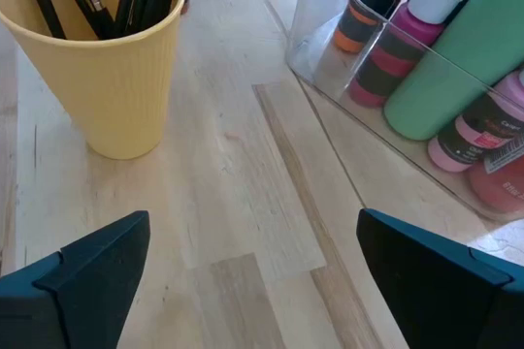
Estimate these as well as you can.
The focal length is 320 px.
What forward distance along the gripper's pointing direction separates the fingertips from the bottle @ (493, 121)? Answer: Roughly 107 millimeters.
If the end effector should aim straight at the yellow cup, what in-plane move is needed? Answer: Left: 66 millimeters; up: 47 millimeters.
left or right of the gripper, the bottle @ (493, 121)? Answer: Right.
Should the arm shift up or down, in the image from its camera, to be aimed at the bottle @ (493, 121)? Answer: Up.
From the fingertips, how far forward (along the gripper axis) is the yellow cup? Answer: Roughly 49 millimeters.
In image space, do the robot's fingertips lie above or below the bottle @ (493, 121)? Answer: Below.
